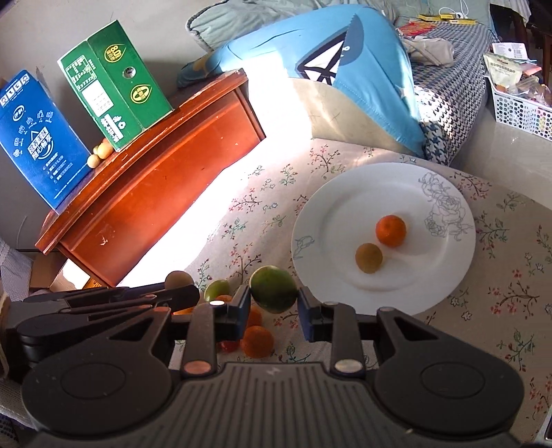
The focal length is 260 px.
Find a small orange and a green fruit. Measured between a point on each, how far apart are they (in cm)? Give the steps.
Small orange: at (390, 227), depth ≈ 23.1 cm
Green fruit: at (273, 286), depth ≈ 14.1 cm
Difference across the image ≈ 11.9 cm
Depth difference = 23.1 - 14.1 = 9.0 cm
Straight-line distance = √(difference across the image² + depth difference²) = √(11.9² + 9.0²) = 14.9 cm
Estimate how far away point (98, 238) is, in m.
0.375
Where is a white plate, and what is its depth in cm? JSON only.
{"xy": [418, 273], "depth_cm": 21.3}
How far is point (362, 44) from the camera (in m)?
0.234
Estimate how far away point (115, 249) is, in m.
0.402
